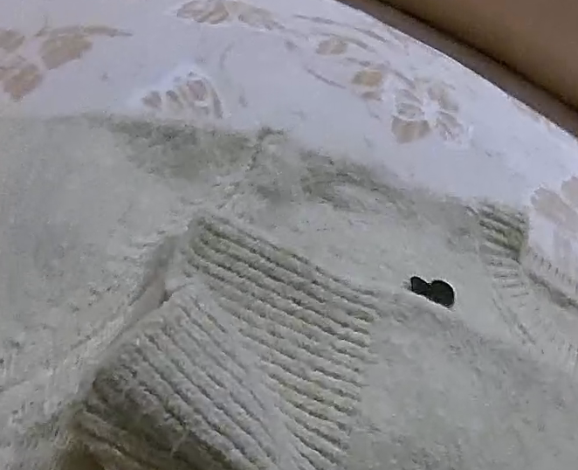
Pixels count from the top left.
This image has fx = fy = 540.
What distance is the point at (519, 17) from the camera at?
approximately 46.4cm
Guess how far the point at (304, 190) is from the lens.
approximately 20.7cm
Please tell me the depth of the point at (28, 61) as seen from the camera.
approximately 23.3cm
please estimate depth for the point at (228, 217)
approximately 17.1cm
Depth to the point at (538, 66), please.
approximately 48.7cm
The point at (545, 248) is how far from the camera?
approximately 27.4cm
